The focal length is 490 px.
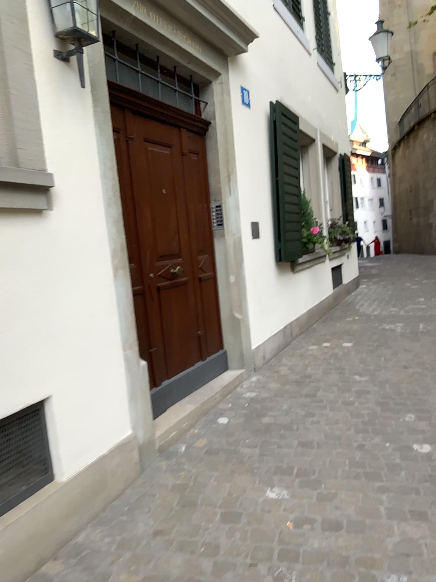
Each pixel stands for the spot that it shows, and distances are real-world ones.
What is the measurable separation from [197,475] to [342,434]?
0.89 m

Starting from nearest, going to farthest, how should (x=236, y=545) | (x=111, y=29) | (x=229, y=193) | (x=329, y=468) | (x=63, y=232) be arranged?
1. (x=236, y=545)
2. (x=63, y=232)
3. (x=329, y=468)
4. (x=111, y=29)
5. (x=229, y=193)

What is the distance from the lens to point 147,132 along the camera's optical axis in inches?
122

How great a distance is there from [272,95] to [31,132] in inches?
131

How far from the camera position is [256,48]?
439cm

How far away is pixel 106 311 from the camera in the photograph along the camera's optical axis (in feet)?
7.87

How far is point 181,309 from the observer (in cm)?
343

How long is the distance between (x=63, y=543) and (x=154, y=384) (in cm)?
112

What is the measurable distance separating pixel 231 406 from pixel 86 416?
52.2 inches

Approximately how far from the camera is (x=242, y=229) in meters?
4.03

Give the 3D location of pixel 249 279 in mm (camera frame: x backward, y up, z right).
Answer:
(-4078, 42, 275)

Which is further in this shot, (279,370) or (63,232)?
(279,370)

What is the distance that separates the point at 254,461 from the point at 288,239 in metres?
2.76

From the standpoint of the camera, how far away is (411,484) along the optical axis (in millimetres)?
2227

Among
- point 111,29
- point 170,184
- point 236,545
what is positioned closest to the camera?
point 236,545

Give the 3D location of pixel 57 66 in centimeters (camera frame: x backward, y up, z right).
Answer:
(-216, 97, -71)

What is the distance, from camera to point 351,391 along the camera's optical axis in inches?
136

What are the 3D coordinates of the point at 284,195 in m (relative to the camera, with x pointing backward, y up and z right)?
(-4.86, 0.89, 0.67)

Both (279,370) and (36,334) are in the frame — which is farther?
(279,370)

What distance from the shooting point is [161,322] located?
316cm

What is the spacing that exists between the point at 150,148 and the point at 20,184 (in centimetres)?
137

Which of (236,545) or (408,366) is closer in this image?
(236,545)

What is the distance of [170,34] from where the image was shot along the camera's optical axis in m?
3.09
